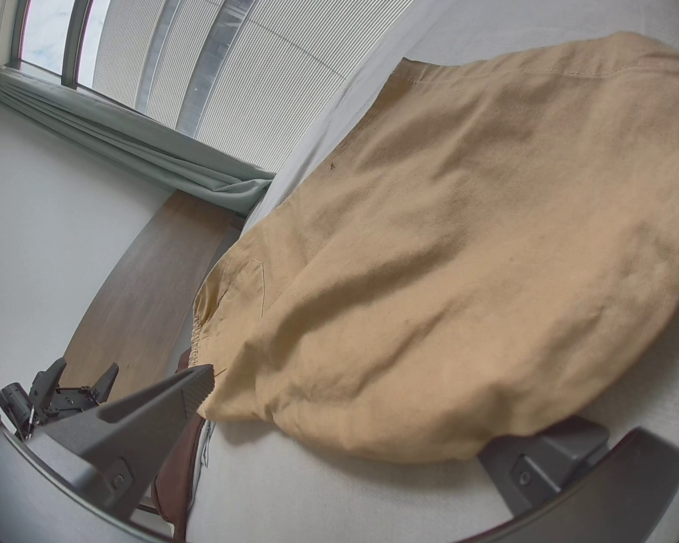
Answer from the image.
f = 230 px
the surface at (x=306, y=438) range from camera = 10 centimetres
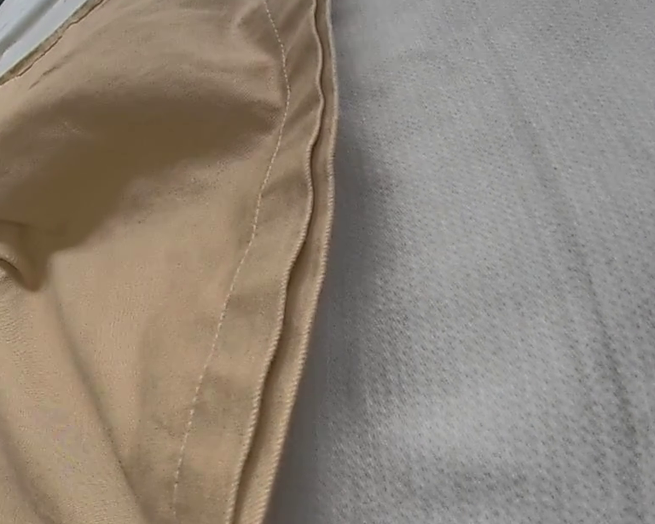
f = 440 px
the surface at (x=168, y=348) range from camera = 11 centimetres
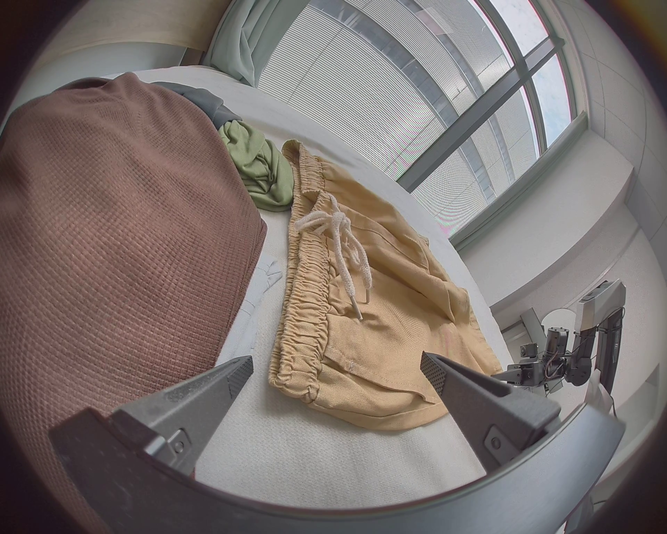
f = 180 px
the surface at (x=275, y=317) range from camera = 12 centimetres
